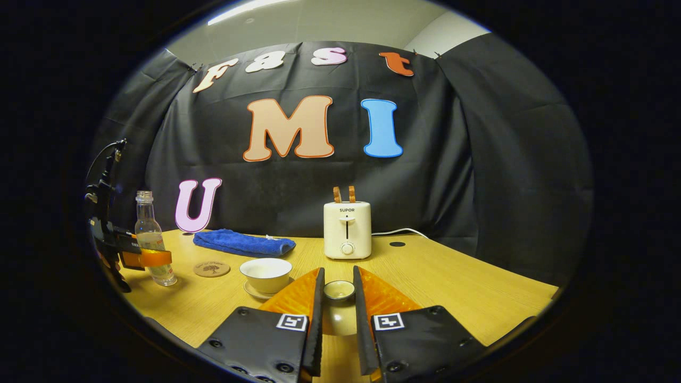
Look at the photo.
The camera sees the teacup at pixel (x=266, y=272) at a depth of 25.5 centimetres.
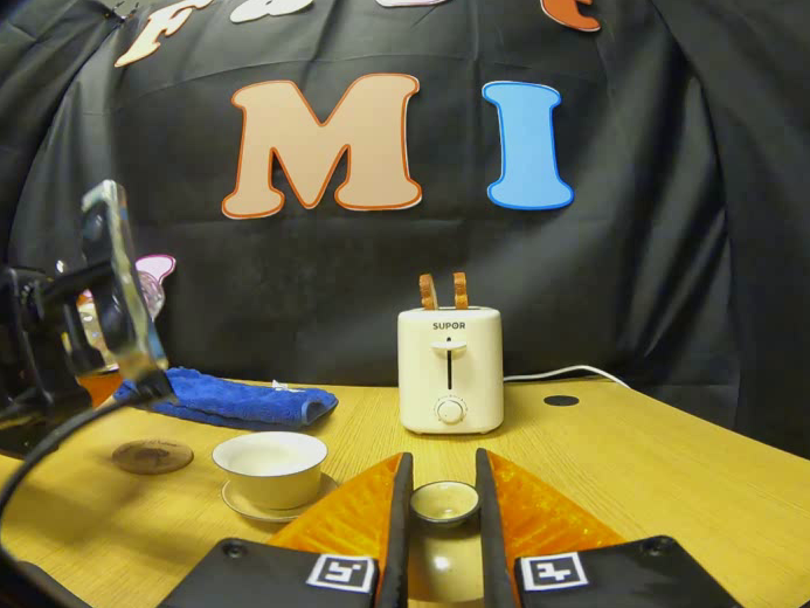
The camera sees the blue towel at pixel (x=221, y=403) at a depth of 40.9 centimetres.
